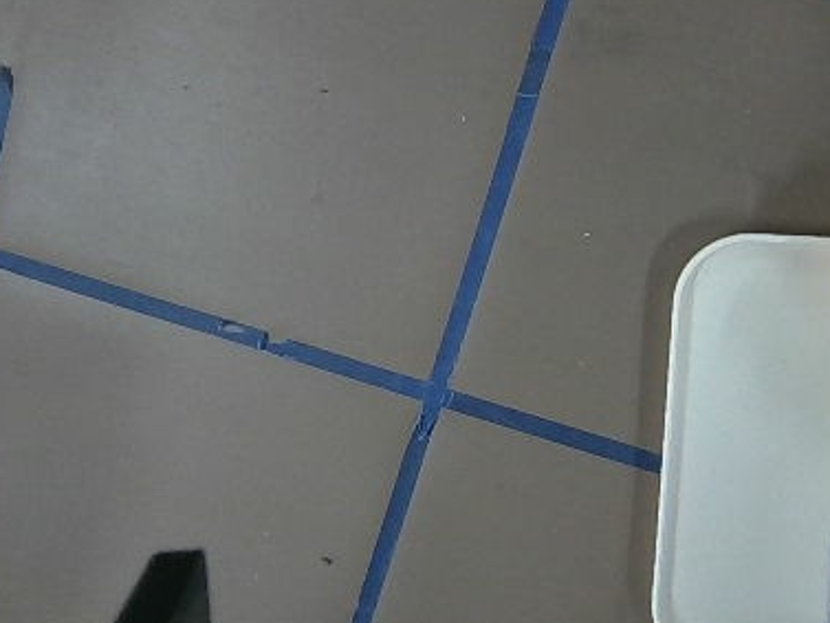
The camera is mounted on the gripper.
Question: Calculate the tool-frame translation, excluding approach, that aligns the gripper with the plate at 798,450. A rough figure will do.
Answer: The gripper should go 158 mm to the right and 98 mm down.

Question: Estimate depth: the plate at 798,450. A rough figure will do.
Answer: Depth: 488 mm.

